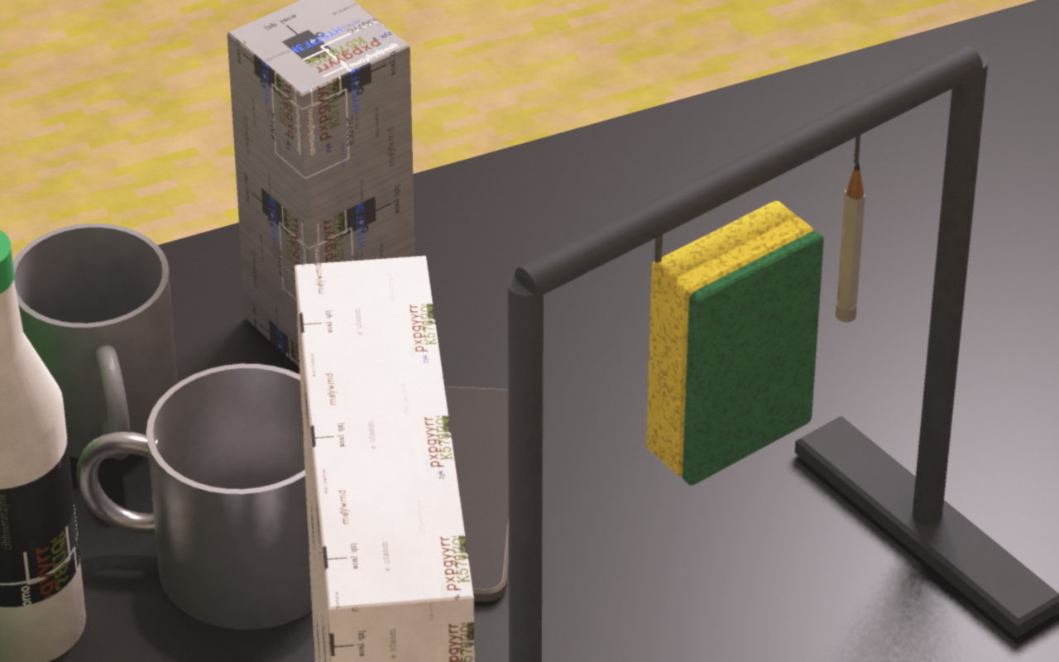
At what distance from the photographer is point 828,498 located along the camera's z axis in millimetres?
1877

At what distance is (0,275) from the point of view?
1658 mm

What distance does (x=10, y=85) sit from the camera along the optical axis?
349.2 cm

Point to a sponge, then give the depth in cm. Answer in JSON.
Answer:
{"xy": [733, 342], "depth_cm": 161.8}

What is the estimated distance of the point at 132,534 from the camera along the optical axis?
185.8 centimetres

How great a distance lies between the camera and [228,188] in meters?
3.382

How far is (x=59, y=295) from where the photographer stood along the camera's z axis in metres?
1.918

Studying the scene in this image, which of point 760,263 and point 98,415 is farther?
point 98,415

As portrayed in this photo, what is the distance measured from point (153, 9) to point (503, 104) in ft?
1.171

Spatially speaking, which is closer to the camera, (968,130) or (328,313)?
(328,313)

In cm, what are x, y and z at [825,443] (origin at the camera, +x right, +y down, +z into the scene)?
(14.5, 5.6, 188.9)

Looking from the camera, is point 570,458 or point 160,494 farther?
point 570,458

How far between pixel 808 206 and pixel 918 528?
0.854ft

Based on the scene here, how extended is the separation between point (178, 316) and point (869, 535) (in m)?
0.381

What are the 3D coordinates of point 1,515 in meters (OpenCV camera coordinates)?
(-0.237, 0.083, 1.726)

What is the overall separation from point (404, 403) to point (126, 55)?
206.3 centimetres

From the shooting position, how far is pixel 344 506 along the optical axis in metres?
1.465

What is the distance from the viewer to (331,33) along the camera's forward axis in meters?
1.854
